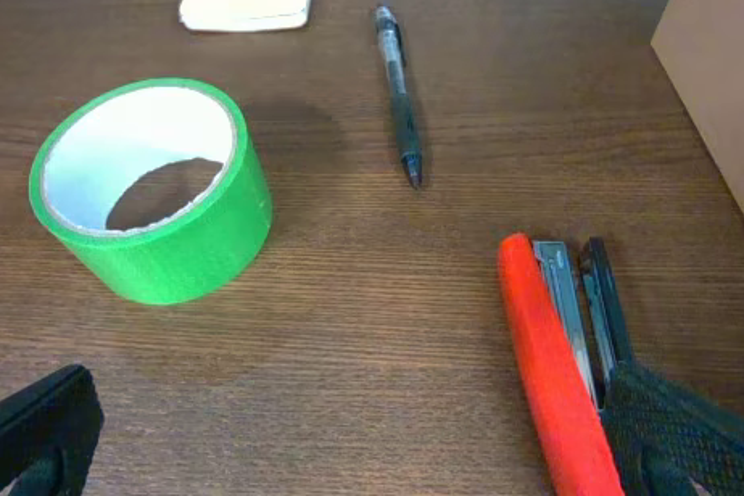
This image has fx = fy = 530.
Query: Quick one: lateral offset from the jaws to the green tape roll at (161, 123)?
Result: Roughly 92 mm left for the green tape roll.
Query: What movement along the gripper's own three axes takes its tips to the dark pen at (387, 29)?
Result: The dark pen is 17 mm right, 30 mm up and 258 mm forward.
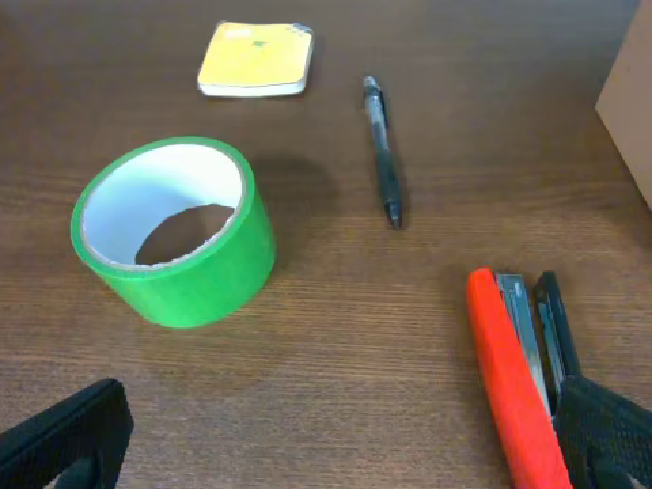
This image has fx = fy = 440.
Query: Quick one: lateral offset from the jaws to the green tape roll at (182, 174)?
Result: Roughly 92 mm left for the green tape roll.
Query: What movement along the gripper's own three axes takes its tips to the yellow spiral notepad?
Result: The yellow spiral notepad is 71 mm left, 55 mm up and 308 mm forward.
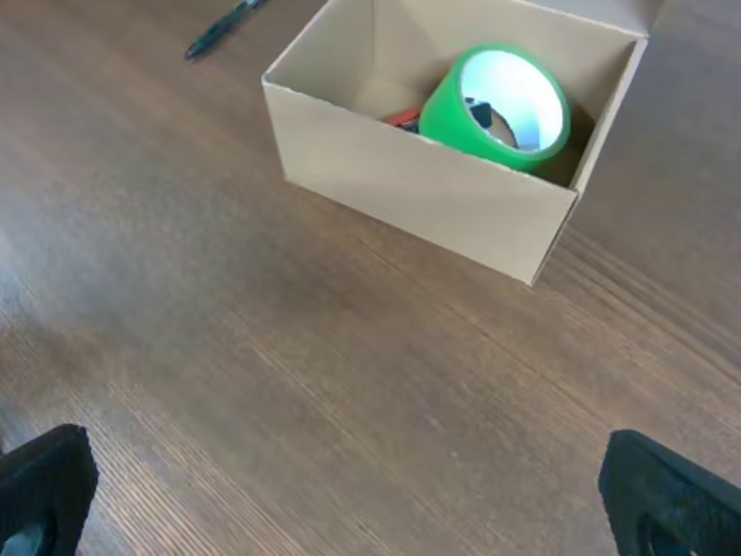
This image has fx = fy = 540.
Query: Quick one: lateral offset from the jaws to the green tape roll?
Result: Roughly 97 mm right for the green tape roll.
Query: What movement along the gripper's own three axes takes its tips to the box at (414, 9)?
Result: The box is 46 mm right, 73 mm up and 366 mm forward.
